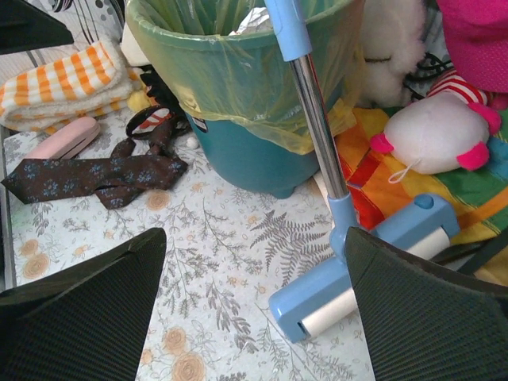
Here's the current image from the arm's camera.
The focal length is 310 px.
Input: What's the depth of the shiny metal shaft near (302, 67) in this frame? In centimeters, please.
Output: 23.9 centimeters.
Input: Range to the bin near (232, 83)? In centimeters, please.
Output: 28.4 centimeters.
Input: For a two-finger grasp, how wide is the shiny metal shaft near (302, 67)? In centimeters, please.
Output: 1.6 centimeters.
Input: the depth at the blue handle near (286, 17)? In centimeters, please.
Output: 22.2 centimeters.
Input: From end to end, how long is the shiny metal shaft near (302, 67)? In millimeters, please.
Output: 130 millimeters.
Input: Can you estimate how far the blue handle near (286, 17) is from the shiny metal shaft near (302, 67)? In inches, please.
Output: 1.4 inches.
